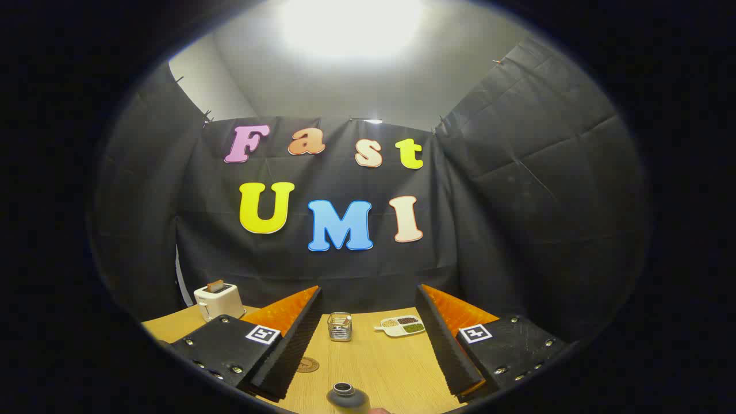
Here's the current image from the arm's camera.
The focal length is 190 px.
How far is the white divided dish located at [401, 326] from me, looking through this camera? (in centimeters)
57.4 cm.

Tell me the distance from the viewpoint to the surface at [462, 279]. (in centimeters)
81.5 cm.

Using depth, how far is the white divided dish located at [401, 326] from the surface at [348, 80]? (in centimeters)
237.6 cm.

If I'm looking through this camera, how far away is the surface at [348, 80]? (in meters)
1.535 m.

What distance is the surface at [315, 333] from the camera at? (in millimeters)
533 mm.

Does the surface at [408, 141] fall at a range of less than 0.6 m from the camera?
No.

